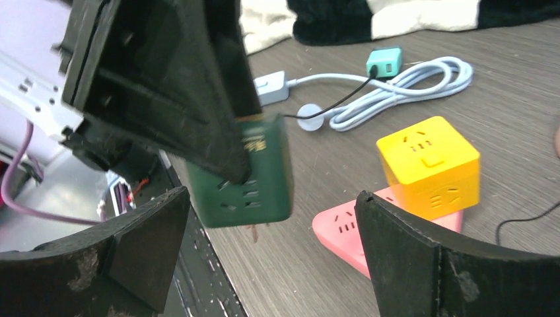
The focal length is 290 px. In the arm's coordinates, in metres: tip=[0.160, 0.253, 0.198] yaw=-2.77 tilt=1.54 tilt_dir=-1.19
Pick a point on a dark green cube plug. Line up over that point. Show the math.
Dark green cube plug: at (255, 203)
Where the gripper would land: (271, 197)
Gap right in the picture ≈ -0.010 m
Gap up in the picture ≈ 0.000 m
Picture right, in the arm's axes = (cos(yaw), sin(yaw)) = (cos(-2.77), sin(-2.77)) = (-0.932, -0.363)
Picture up, in the arm's axes = (-sin(yaw), cos(yaw)) = (0.363, -0.932)
Move = gap right * picture right + gap up * picture up = -0.010 * (-0.932, -0.363) + 0.000 * (0.363, -0.932) = (0.009, 0.004) m
New position = tip + move = (0.160, 0.253) + (0.009, 0.004) = (0.169, 0.257) m
Distance to move = sqrt(0.009^2 + 0.004^2) = 0.010 m
Lined up before the move (within 0.02 m)? 0.010 < 0.02, so yes
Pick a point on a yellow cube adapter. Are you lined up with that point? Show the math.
Yellow cube adapter: at (430, 160)
Where the gripper would land: (271, 197)
Gap right in the picture ≈ 0.096 m
Gap up in the picture ≈ 0.055 m
Picture right, in the arm's axes = (cos(yaw), sin(yaw)) = (cos(-2.77), sin(-2.77)) = (-0.932, -0.363)
Picture up, in the arm's axes = (-sin(yaw), cos(yaw)) = (0.363, -0.932)
Move = gap right * picture right + gap up * picture up = 0.096 * (-0.932, -0.363) + 0.055 * (0.363, -0.932) = (-0.070, -0.086) m
New position = tip + move = (0.160, 0.253) + (-0.070, -0.086) = (0.090, 0.167) m
Distance to move = sqrt((-0.070)^2 + (-0.086)^2) = 0.111 m
Lined up (within 0.02 m)? 0.111 >= 0.02, so no
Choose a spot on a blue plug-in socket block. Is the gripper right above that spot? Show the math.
Blue plug-in socket block: at (385, 57)
Where the gripper would land: (271, 197)
Gap right in the picture ≈ 0.107 m
Gap up in the picture ≈ 0.263 m
Picture right, in the arm's axes = (cos(yaw), sin(yaw)) = (cos(-2.77), sin(-2.77)) = (-0.932, -0.363)
Picture up, in the arm's axes = (-sin(yaw), cos(yaw)) = (0.363, -0.932)
Move = gap right * picture right + gap up * picture up = 0.107 * (-0.932, -0.363) + 0.263 * (0.363, -0.932) = (-0.004, -0.284) m
New position = tip + move = (0.160, 0.253) + (-0.004, -0.284) = (0.156, -0.031) m
Distance to move = sqrt((-0.004)^2 + (-0.284)^2) = 0.284 m
Lined up (within 0.02 m)? 0.284 >= 0.02, so no
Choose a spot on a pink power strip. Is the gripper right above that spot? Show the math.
Pink power strip: at (335, 226)
Where the gripper would land: (271, 197)
Gap right in the picture ≈ 0.005 m
Gap up in the picture ≈ 0.046 m, after correcting for the viewing angle (in raw pixels, the point is below the landing spot)
Picture right, in the arm's axes = (cos(yaw), sin(yaw)) = (cos(-2.77), sin(-2.77)) = (-0.932, -0.363)
Picture up, in the arm's axes = (-sin(yaw), cos(yaw)) = (0.363, -0.932)
Move = gap right * picture right + gap up * picture up = 0.005 * (-0.932, -0.363) + 0.046 * (0.363, -0.932) = (0.012, -0.045) m
New position = tip + move = (0.160, 0.253) + (0.012, -0.045) = (0.172, 0.208) m
Distance to move = sqrt(0.012^2 + (-0.045)^2) = 0.047 m
Lined up (within 0.02 m)? 0.047 >= 0.02, so no
